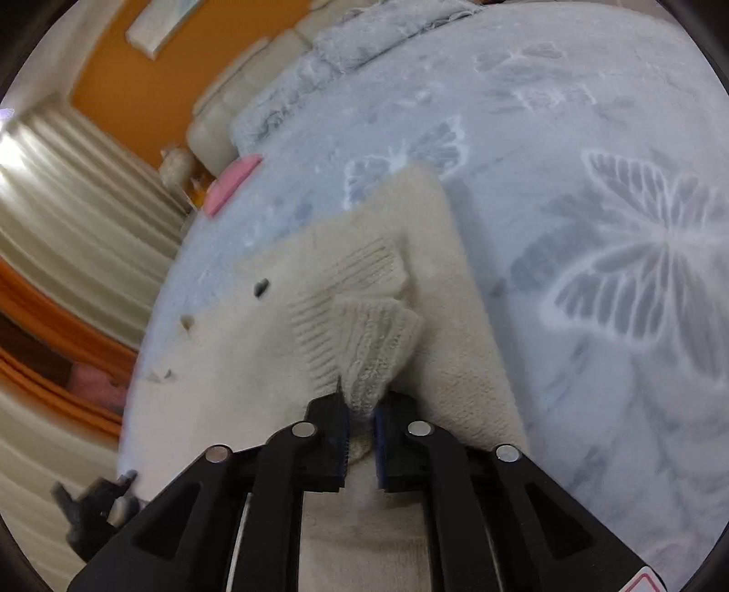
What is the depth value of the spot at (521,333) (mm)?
99 mm
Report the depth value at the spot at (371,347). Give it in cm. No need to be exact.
10 cm
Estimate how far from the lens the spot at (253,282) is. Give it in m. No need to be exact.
0.27 m
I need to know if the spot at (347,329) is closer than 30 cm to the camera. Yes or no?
yes
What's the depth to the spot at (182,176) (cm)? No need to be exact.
144 cm
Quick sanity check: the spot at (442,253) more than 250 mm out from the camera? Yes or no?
no
